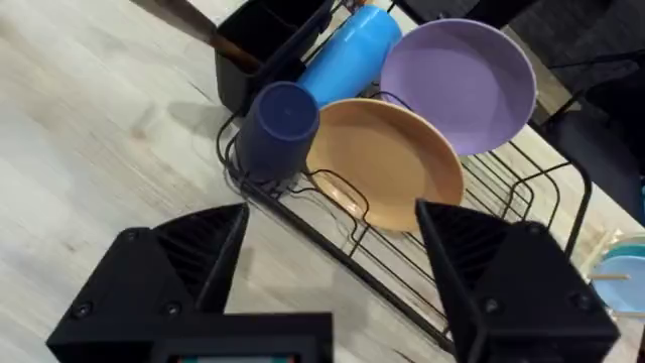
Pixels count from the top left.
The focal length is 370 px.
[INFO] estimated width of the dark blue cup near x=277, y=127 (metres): 0.06
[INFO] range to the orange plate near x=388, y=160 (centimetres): 39
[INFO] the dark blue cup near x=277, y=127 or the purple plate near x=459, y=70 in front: dark blue cup
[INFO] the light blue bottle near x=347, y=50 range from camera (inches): 16
